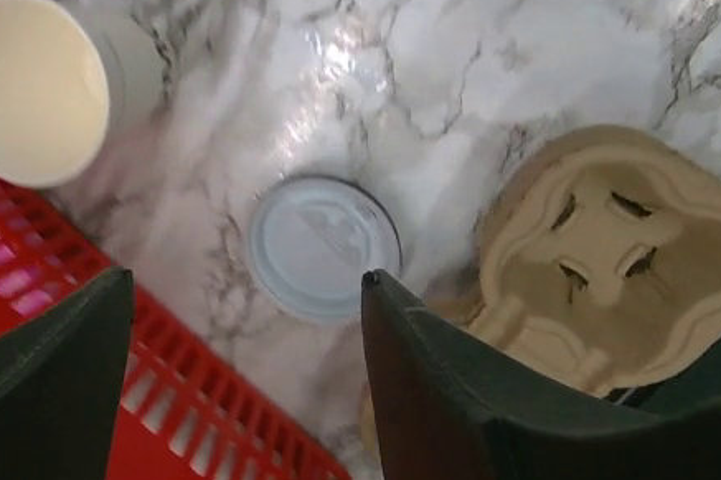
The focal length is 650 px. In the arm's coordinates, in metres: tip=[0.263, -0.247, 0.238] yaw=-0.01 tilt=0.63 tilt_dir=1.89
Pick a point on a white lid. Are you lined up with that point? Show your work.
White lid: at (319, 235)
Going straight down, the gripper lands at: (358, 115)
Gap right in the picture: about -0.019 m
Gap up in the picture: about -0.070 m
Picture right, in the arm's axes = (cos(yaw), sin(yaw)) = (cos(-0.01), sin(-0.01)) = (1.000, -0.010)
Picture up, in the arm's axes = (-sin(yaw), cos(yaw)) = (0.010, 1.000)
Move = gap right * picture right + gap up * picture up = -0.019 * (1.000, -0.010) + (-0.070) * (0.010, 1.000) = (-0.020, -0.070) m
Goal = tip + move = (0.263, -0.247) + (-0.020, -0.070) = (0.243, -0.317) m
Distance to move = sqrt((-0.020)^2 + (-0.070)^2) = 0.073 m
Lined up (within 0.02 m)? 0.073 >= 0.02, so no
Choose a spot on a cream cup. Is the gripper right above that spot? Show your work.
Cream cup: at (43, 78)
Going straight down, the gripper lands at: (358, 115)
Gap right in the picture: about -0.135 m
Gap up in the picture: about 0.028 m
Picture right, in the arm's axes = (cos(yaw), sin(yaw)) = (cos(-0.01), sin(-0.01)) = (1.000, -0.010)
Picture up, in the arm's axes = (-sin(yaw), cos(yaw)) = (0.010, 1.000)
Move = gap right * picture right + gap up * picture up = -0.135 * (1.000, -0.010) + 0.028 * (0.010, 1.000) = (-0.135, 0.029) m
Goal = tip + move = (0.263, -0.247) + (-0.135, 0.029) = (0.128, -0.218) m
Distance to move = sqrt((-0.135)^2 + 0.029^2) = 0.138 m
Lined up (within 0.02 m)? 0.138 >= 0.02, so no
